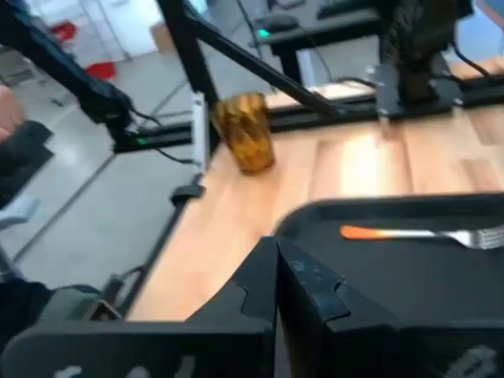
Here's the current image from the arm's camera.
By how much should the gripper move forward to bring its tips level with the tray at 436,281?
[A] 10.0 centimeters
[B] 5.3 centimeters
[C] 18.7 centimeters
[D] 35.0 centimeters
[C]
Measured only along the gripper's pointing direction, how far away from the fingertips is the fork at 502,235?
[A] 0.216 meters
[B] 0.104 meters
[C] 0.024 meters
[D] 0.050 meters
[A]
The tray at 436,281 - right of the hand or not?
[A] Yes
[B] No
[A]
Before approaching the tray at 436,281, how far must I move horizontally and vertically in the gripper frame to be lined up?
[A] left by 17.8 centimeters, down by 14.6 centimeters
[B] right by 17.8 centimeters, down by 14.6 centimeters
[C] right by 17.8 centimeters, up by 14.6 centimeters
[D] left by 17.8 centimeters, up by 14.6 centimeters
[B]
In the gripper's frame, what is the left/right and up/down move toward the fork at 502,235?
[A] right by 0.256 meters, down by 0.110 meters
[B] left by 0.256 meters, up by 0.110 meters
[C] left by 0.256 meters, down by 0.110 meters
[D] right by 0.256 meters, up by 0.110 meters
[A]
